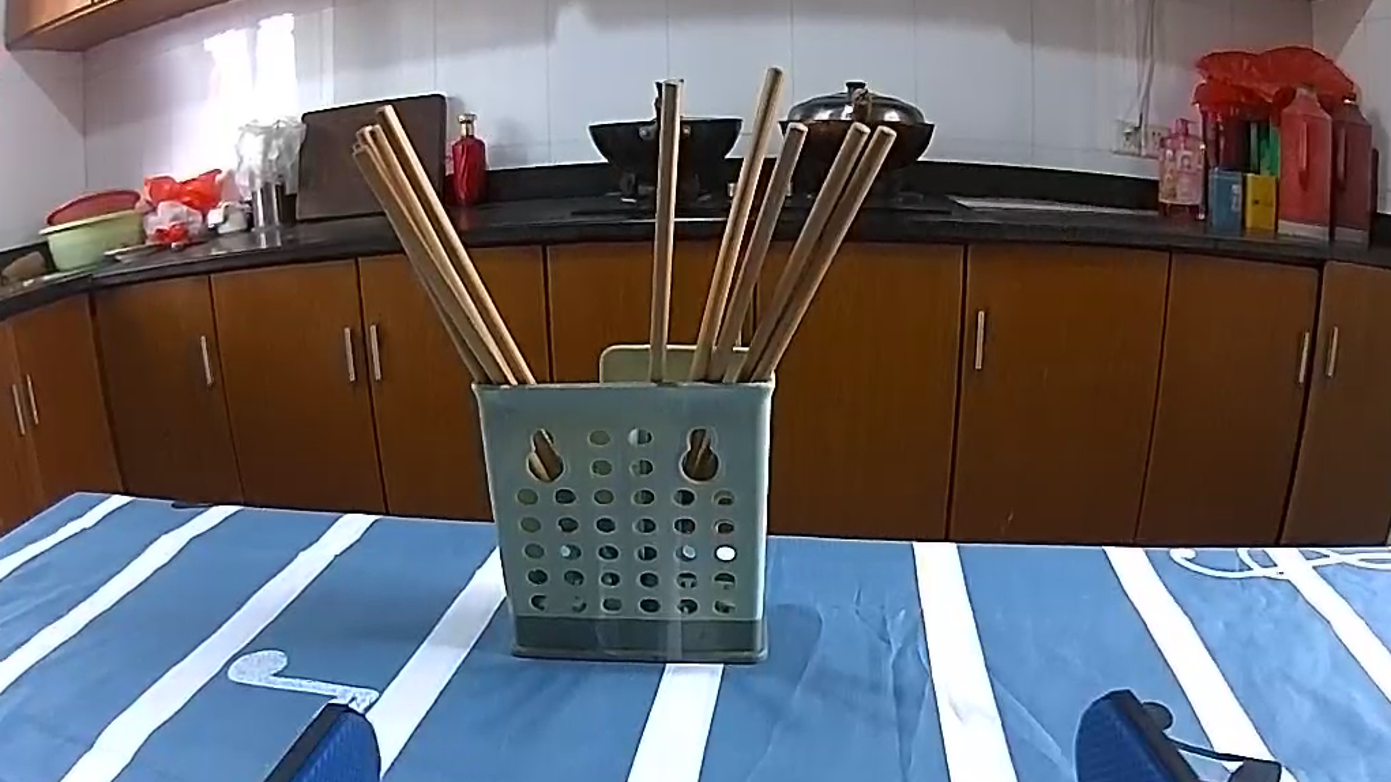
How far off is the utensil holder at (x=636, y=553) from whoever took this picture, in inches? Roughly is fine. 16 inches
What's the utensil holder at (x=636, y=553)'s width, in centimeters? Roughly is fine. 13 centimeters
